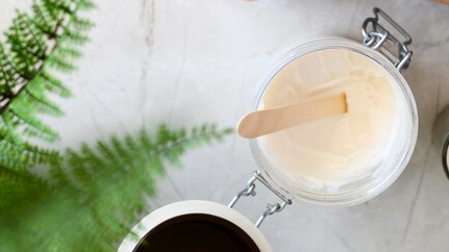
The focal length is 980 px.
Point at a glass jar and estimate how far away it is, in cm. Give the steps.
Position in the image: (394, 148)
Endpoints: (321, 202), (381, 15)
Size in pixels = sqrt((381 - 321)^2 + (202 - 15)^2) = 196 px
True size: about 10.6 cm
Depth = focal length * true size / size in pixels = 980 * 10.6 / 196 = 53.0 cm
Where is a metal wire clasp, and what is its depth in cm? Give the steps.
Position in the image: (388, 40)
Endpoints: (369, 18), (409, 64)
Size in pixels = sqrt((409 - 369)^2 + (64 - 18)^2) = 61 px
True size: about 3.4 cm
Depth = focal length * true size / size in pixels = 980 * 3.4 / 61 = 54.6 cm
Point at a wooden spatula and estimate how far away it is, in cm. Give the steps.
Position in the image: (290, 116)
Endpoints: (235, 129), (346, 102)
Size in pixels = sqrt((346 - 235)^2 + (129 - 102)^2) = 114 px
True size: about 5.9 cm
Depth = focal length * true size / size in pixels = 980 * 5.9 / 114 = 50.7 cm
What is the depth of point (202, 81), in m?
0.553
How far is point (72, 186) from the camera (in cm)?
33.6
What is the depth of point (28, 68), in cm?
33.7
